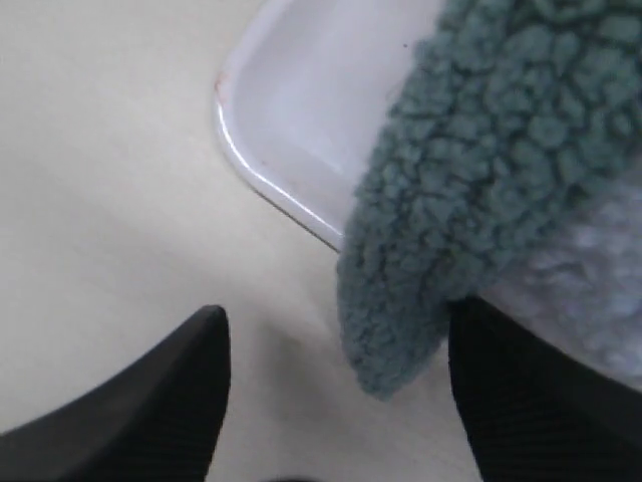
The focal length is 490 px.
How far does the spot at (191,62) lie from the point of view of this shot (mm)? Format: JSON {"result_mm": 172}
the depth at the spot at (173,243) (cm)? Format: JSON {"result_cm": 16.6}
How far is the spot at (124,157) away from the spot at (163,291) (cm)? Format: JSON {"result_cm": 4.8}
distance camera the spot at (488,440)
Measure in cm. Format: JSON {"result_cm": 9.8}
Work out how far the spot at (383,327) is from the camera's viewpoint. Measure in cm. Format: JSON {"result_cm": 11.7}
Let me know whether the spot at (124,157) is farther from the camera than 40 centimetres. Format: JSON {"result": false}
